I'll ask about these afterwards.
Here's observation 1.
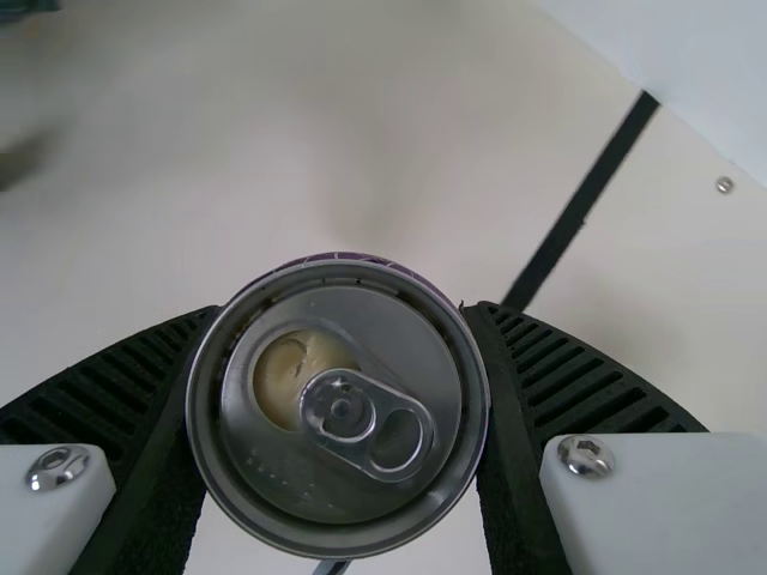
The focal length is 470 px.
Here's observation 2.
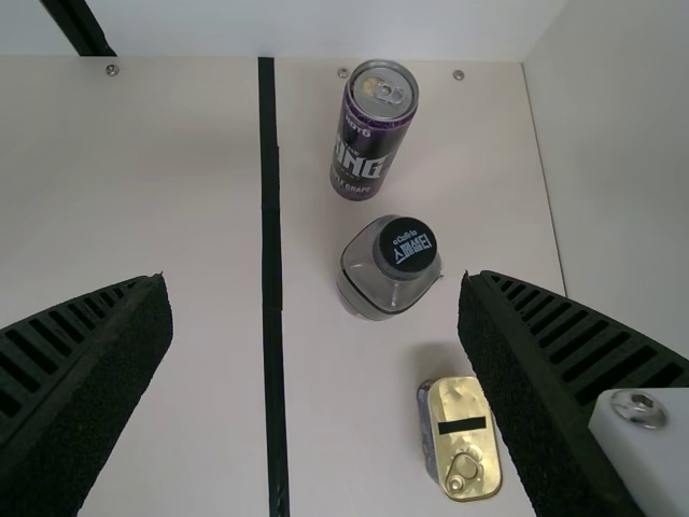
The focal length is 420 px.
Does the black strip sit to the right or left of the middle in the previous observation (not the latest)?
Right
